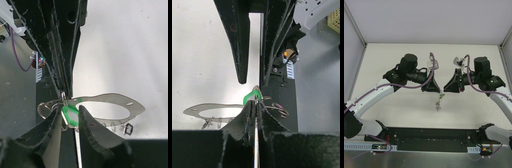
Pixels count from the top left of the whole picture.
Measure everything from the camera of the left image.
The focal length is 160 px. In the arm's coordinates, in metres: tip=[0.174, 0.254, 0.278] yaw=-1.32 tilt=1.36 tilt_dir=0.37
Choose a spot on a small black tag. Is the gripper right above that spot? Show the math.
Small black tag: pixel (128, 128)
Spot straight below the gripper: (127, 142)
Gap right in the image ~ 0.005 m
Gap up in the image ~ 0.031 m
Image right, in the arm's axes = (cos(yaw), sin(yaw)) = (cos(-1.32), sin(-1.32)) = (0.248, -0.969)
Image up, in the arm's axes = (-sin(yaw), cos(yaw)) = (0.969, 0.248)
Move = gap right * image right + gap up * image up = 0.005 * (0.248, -0.969) + 0.031 * (0.969, 0.248) = (0.031, 0.003) m
New position = tip + move = (0.174, 0.254) + (0.031, 0.003) = (0.205, 0.257) m
Length of the move = sqrt(0.031**2 + 0.003**2) = 0.031 m
Lined up (within 0.02 m)? 0.031 >= 0.02, so no
